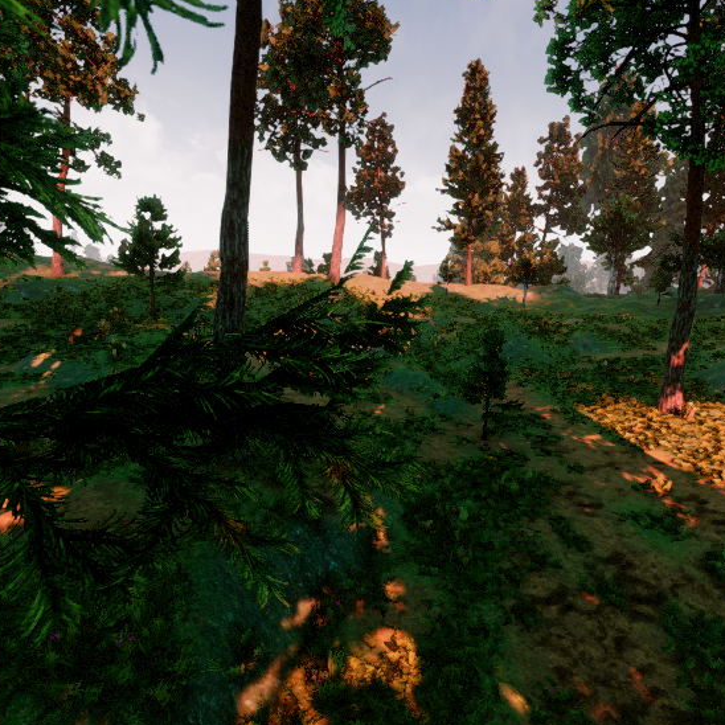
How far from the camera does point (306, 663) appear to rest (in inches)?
228

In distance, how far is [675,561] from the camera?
8.22m

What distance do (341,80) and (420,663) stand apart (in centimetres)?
3858

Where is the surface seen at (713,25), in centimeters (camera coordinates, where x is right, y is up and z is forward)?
(1301, 1248, 1467)

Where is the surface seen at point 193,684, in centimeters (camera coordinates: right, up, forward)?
(-185, -355, 489)

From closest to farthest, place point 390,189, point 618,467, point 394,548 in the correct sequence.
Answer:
point 394,548 → point 618,467 → point 390,189

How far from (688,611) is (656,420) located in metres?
9.61

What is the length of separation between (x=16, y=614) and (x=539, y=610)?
728cm

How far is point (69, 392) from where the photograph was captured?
258 centimetres

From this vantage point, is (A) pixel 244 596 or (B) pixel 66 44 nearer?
(A) pixel 244 596

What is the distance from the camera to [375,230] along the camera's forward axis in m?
52.8

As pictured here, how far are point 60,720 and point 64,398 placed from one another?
4.05 metres

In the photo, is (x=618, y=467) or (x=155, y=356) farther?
(x=618, y=467)

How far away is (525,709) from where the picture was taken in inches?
205

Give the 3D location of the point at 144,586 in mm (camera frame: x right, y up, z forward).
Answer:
(-2873, -2966, 5871)

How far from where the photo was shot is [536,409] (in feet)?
55.4

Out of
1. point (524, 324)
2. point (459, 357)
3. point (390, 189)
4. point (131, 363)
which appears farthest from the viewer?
point (390, 189)

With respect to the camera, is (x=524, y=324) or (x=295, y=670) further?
(x=524, y=324)

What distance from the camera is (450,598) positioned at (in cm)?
697

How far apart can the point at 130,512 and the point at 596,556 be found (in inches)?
341

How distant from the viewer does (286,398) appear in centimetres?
1503

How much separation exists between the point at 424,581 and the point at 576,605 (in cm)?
252

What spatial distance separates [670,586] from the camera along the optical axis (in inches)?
298
